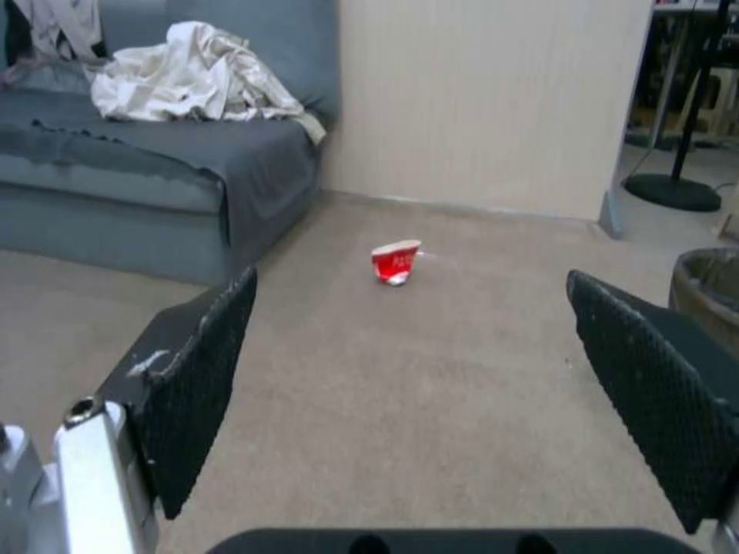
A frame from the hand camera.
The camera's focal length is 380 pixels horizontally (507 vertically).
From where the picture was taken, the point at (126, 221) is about 100.0 centimetres away.
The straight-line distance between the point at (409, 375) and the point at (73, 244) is 99.2 centimetres.
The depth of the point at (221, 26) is 132.9 centimetres.
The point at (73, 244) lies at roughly 106.5 centimetres from the camera.
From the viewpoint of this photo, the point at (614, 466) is 63.2 centimetres away.
